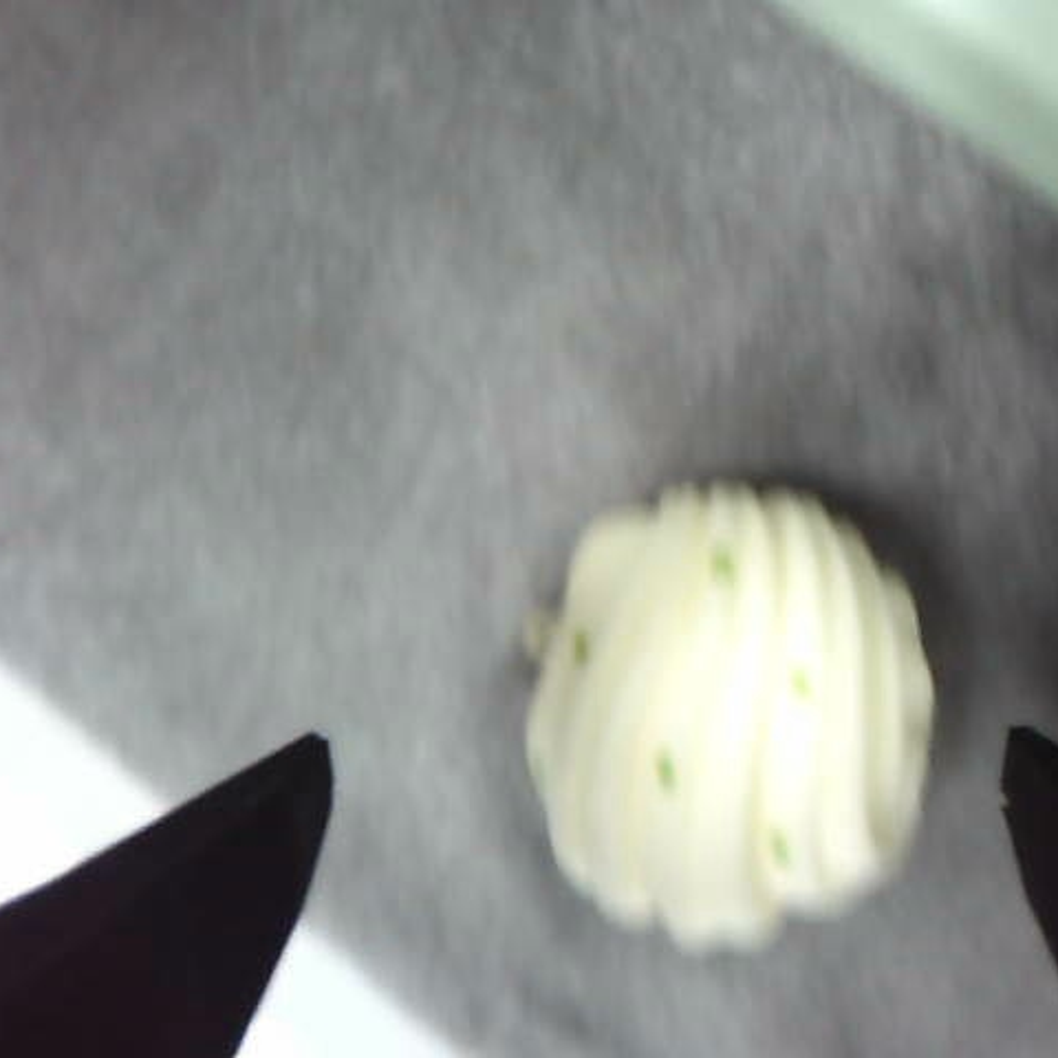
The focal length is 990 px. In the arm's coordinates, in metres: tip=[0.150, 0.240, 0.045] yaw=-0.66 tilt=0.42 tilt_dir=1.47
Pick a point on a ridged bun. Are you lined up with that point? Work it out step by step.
Ridged bun: pixel (730, 710)
Where the gripper would land: (671, 764)
Offset right in the picture ~ 0.010 m
Offset up in the picture ~ 0.009 m
Picture right, in the arm's axes = (cos(yaw), sin(yaw)) = (cos(-0.66), sin(-0.66)) = (0.790, -0.613)
Picture up, in the arm's axes = (-sin(yaw), cos(yaw)) = (0.613, 0.790)
Move = offset right * picture right + offset up * picture up = 0.010 * (0.790, -0.613) + 0.009 * (0.613, 0.790) = (0.013, 0.001) m
New position = tip + move = (0.150, 0.240) + (0.013, 0.001) = (0.163, 0.241) m
Distance to move = sqrt(0.013**2 + 0.001**2) = 0.013 m
Lined up (within 0.02 m)? 0.013 < 0.02, so yes
